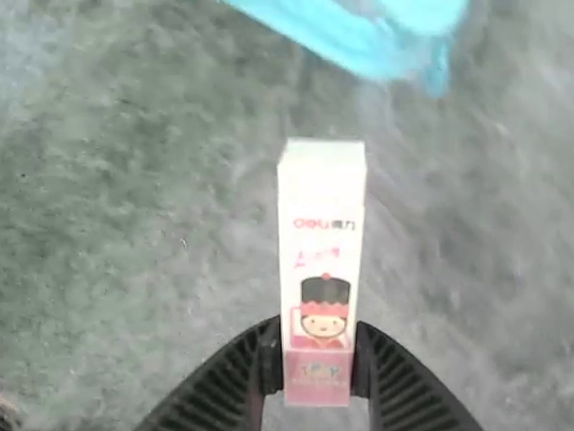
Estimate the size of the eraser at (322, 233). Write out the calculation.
Actual size ≈ 6.8 cm
Endpoints: (322, 141), (322, 405)
Size in the image = 405 - 141 = 264 px
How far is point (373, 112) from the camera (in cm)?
22.6
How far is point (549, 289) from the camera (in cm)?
24.5
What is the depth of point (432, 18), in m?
0.222
